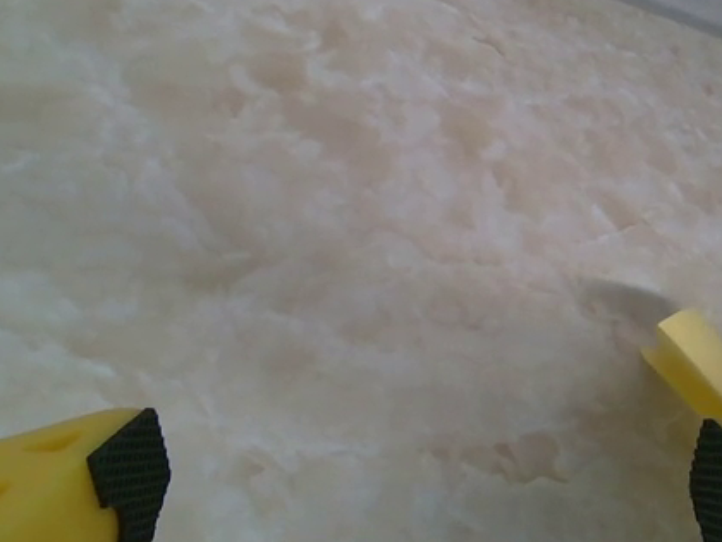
Operator: Determine whether the yellow paper at <709, 363> is within 0.7 m of the end-effector fingertips. Yes or no?
Robot: Yes.
